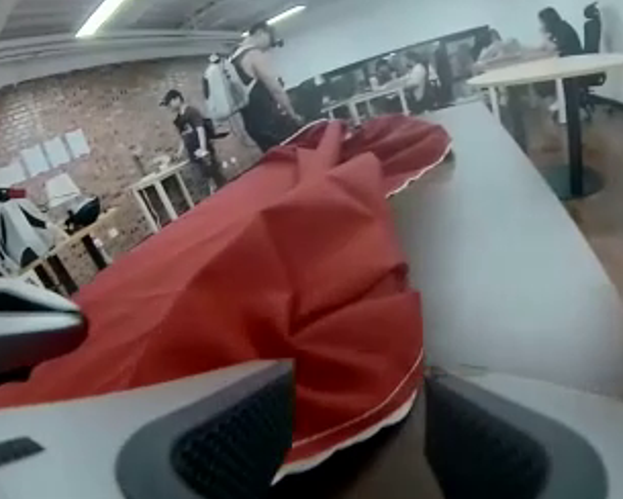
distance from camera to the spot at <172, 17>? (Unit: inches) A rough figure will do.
~146 inches.
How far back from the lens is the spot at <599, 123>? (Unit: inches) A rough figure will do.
~79 inches.
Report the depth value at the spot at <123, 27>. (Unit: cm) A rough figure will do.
~329 centimetres.
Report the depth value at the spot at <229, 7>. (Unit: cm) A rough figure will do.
~393 centimetres.
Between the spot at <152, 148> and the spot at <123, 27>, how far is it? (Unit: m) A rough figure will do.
~1.72 metres.
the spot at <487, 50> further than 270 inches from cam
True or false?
False.
